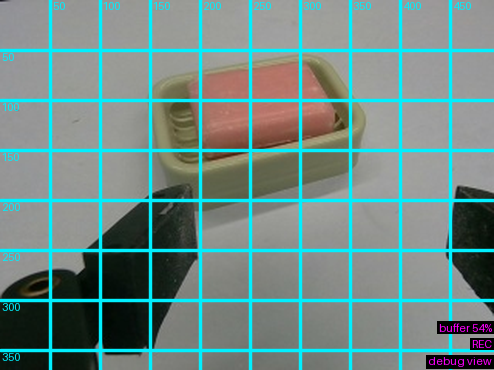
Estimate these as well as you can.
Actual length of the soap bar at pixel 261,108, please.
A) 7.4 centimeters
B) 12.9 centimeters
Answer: A
